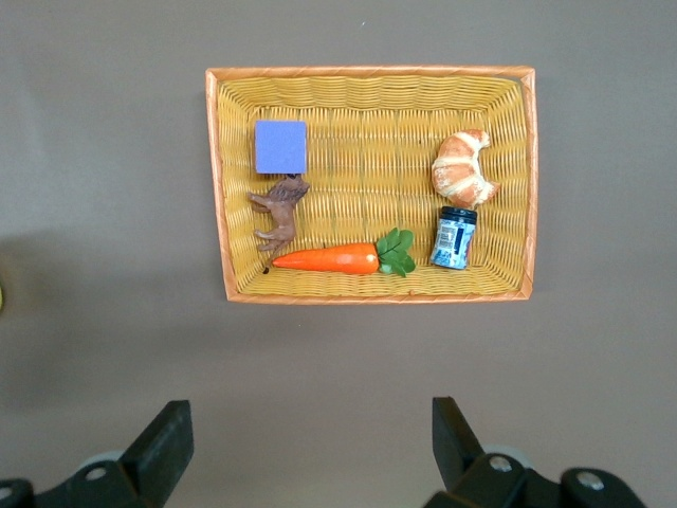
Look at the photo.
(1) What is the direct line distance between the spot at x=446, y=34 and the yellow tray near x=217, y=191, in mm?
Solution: roughly 361 millimetres
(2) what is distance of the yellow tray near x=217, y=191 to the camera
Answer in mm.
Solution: 488 millimetres from the camera.
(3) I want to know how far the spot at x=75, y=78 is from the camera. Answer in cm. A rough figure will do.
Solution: Around 53 centimetres.
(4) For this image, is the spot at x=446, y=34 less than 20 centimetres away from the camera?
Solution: Nope.
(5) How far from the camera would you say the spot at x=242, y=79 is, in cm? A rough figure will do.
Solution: Estimated at 48 centimetres.
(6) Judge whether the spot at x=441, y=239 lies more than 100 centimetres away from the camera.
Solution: Nope.
